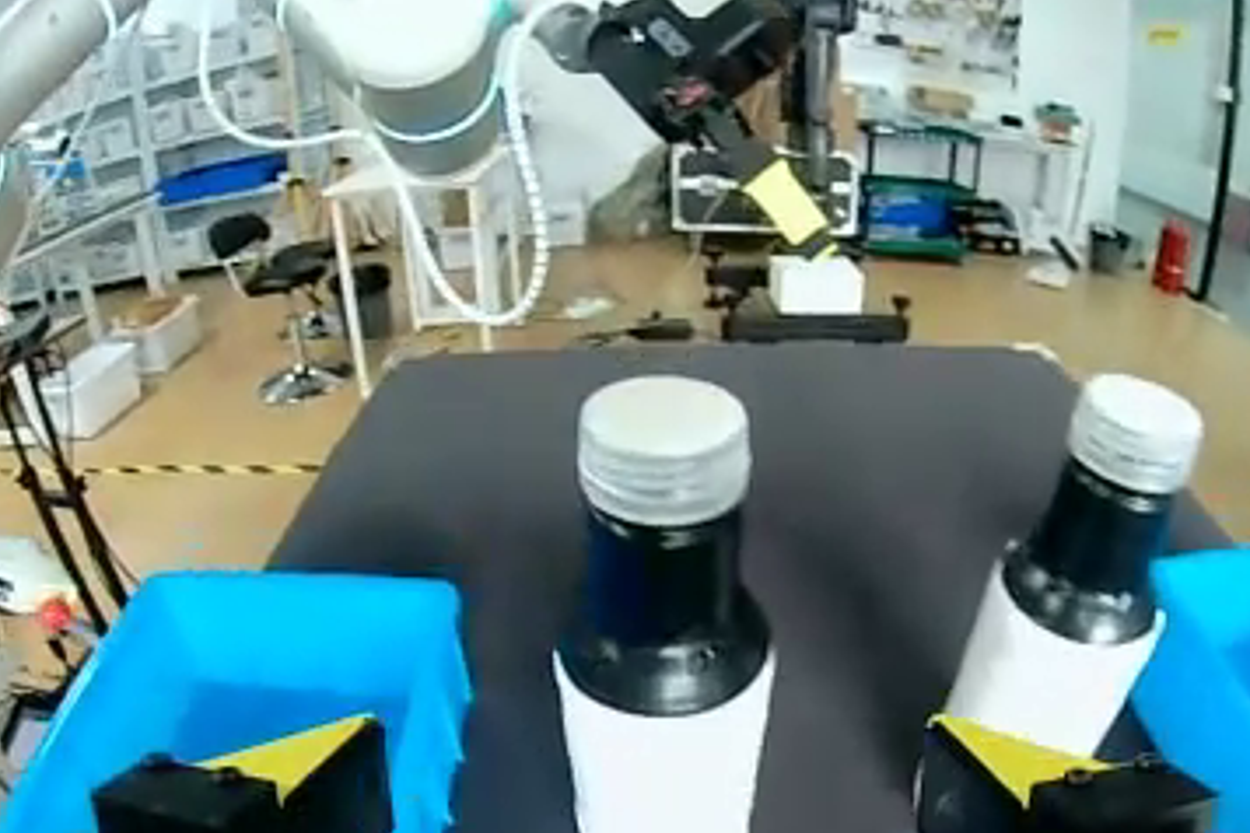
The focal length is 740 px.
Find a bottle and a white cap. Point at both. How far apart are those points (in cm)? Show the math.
Bottle: at (670, 649), depth ≈ 18.0 cm
White cap: at (1136, 432), depth ≈ 17.9 cm
Offset in the image plane ≈ 14.0 cm
Depth offset = 18.0 - 17.9 = 0.1 cm
Distance = sqrt(offset in the image plane^2 + depth offset^2) = sqrt(14.0^2 + 0.1^2) = 14.0 cm
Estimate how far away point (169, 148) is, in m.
3.390
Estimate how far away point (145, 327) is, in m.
2.411
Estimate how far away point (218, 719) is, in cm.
29.8
